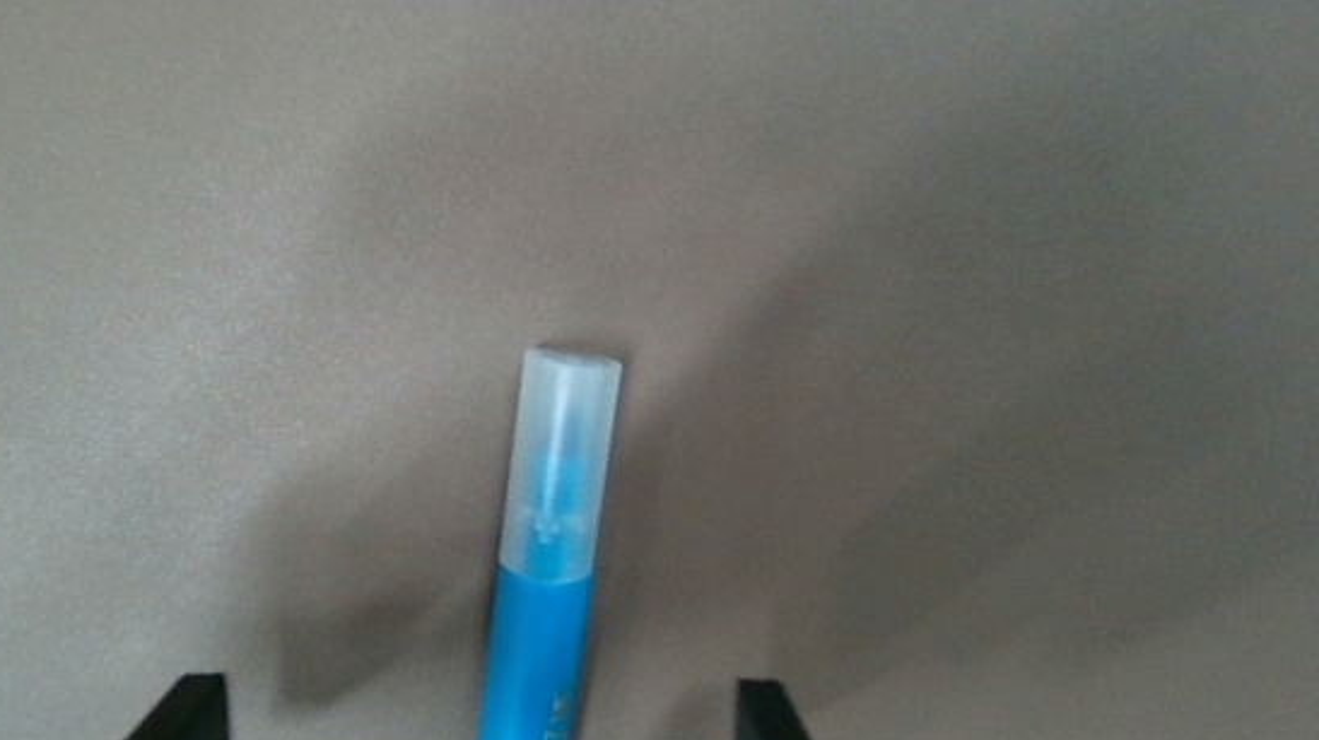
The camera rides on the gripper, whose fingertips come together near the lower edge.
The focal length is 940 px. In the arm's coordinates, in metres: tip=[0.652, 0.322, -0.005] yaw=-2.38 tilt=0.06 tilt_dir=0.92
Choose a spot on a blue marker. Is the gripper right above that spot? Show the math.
Blue marker: at (543, 656)
Where the gripper would land: (492, 707)
Offset right in the picture ≈ 0.009 m
Offset up in the picture ≈ 0.012 m
Picture right, in the arm's axes = (cos(yaw), sin(yaw)) = (cos(-2.38), sin(-2.38)) = (-0.724, -0.690)
Picture up, in the arm's axes = (-sin(yaw), cos(yaw)) = (0.690, -0.724)
Move = offset right × picture right + offset up × picture up = 0.009 × (-0.724, -0.690) + 0.012 × (0.690, -0.724) = (0.002, -0.015) m
Target = tip + move = (0.652, 0.322) + (0.002, -0.015) = (0.654, 0.307) m
Distance to move = √(0.002² + (-0.015)²) = 0.015 m
Lined up (within 0.02 m)? 0.015 < 0.02, so yes
